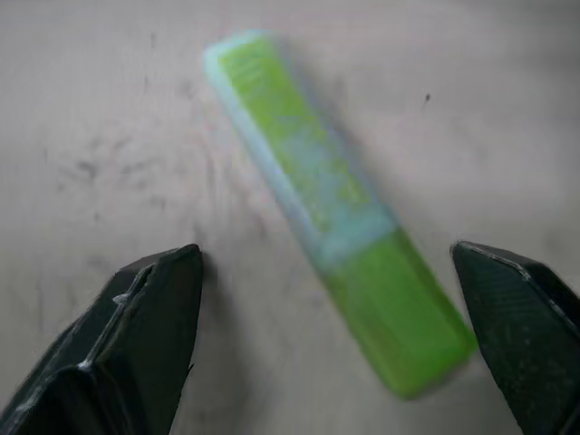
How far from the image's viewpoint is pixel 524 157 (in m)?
0.108

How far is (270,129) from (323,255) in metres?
0.039

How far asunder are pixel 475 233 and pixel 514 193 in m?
0.019

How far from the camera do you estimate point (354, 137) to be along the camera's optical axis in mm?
110

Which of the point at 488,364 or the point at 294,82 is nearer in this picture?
the point at 488,364

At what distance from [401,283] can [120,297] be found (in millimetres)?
64

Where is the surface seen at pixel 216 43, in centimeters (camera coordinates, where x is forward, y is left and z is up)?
(12.1, 2.4, 5.9)

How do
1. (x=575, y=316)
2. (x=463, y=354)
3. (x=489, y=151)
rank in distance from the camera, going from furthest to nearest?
(x=489, y=151) > (x=463, y=354) > (x=575, y=316)

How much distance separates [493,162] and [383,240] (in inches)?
1.85

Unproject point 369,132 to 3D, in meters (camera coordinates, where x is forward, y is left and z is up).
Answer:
(0.111, -0.026, 0.026)

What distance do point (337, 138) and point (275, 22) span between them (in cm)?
5.0

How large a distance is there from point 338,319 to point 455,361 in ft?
0.097

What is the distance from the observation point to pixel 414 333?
3.38 inches

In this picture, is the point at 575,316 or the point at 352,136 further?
the point at 352,136

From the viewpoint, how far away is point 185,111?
11.5 centimetres

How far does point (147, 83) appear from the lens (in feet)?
0.389

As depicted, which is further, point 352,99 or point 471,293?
point 352,99

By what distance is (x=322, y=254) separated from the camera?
9.4cm

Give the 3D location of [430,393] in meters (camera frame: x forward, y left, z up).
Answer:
(0.086, -0.035, -0.043)

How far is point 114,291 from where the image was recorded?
0.222 feet

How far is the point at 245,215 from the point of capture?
0.104m

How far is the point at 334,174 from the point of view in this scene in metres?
0.098

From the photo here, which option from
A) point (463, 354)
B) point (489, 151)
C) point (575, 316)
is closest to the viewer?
point (575, 316)
